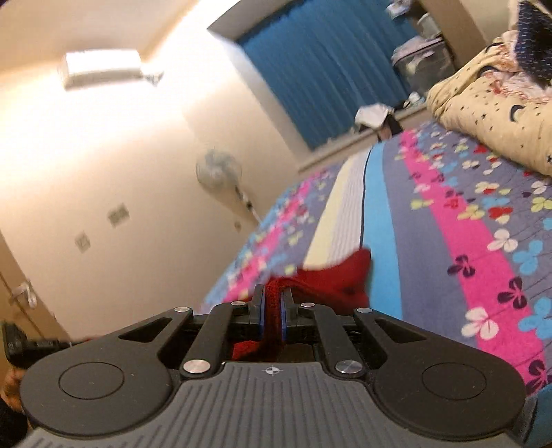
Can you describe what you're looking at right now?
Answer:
I see a tilted view of a bedroom with a colorful bed, a fan and a wall-mounted unit, with my dark gripper in the foreground.
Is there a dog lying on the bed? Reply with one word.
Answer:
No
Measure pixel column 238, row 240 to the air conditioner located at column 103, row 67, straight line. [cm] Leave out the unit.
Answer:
228
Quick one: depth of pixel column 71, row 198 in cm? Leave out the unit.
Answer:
135
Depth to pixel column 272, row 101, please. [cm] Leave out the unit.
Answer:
259
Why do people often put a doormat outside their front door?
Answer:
To wipe dirt off shoes
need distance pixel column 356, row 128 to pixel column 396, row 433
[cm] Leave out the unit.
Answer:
293
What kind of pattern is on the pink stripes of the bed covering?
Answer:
The pink stripes have a flower pattern.
